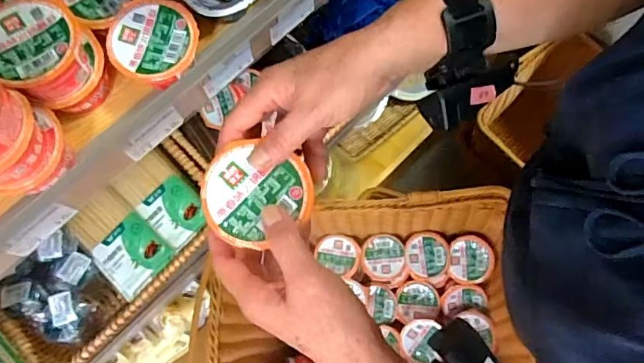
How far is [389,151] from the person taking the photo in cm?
125.1

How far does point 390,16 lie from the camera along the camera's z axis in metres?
0.321

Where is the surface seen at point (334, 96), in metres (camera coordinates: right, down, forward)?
(0.008, -0.055, 0.313)

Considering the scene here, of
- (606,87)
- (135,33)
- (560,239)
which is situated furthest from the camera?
(135,33)

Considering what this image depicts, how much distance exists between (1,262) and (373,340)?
0.337 metres

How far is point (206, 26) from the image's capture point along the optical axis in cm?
45.4

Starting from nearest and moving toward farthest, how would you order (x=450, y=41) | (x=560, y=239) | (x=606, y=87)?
(x=606, y=87) < (x=560, y=239) < (x=450, y=41)

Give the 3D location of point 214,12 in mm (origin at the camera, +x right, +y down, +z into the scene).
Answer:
(-97, -152, 435)

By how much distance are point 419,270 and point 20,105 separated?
624 mm

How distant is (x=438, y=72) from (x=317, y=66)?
0.092m

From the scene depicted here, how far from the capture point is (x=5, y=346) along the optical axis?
26.03 inches

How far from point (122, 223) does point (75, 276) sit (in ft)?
0.318

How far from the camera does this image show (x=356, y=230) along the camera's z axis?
847 millimetres

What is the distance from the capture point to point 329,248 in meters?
0.829

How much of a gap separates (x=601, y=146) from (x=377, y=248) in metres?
0.593

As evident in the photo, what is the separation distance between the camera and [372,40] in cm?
31.4

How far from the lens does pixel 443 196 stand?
0.724m

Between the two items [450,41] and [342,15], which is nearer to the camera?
[450,41]

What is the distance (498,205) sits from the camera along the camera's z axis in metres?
0.731

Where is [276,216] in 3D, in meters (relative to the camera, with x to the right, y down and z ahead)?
(-0.030, 0.023, 0.323)

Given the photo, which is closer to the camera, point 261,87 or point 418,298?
point 261,87

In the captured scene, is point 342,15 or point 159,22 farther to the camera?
point 342,15

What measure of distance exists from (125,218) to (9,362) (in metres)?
0.231
